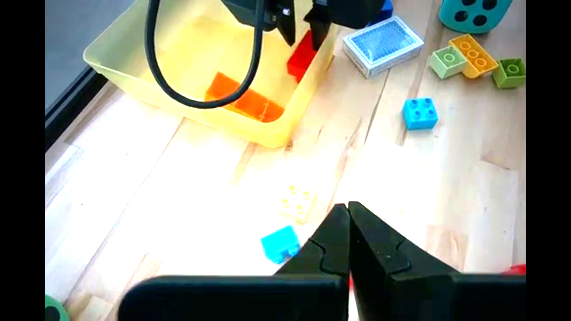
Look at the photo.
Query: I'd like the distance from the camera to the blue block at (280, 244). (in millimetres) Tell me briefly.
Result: Maybe 264 millimeters.
